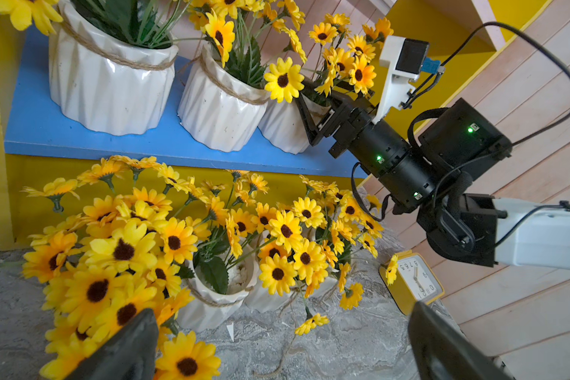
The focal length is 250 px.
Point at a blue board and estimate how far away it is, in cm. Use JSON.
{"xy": [43, 133], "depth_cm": 19.4}
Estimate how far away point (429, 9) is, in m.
0.418
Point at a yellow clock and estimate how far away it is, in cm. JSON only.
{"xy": [416, 286], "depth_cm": 54.3}
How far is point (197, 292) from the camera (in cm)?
25.0
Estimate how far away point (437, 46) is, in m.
0.410
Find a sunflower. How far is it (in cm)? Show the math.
Pixel: (283, 77)
Opposite edges: (266, 80), (303, 79)
Size in pixels = √((303 − 266)² + (80 − 79)²) = 37 px
Actual size ≈ 3.5 cm
Depth = focal length × actual size / size in pixels = 250 × 3.5 / 37 = 23.6 cm
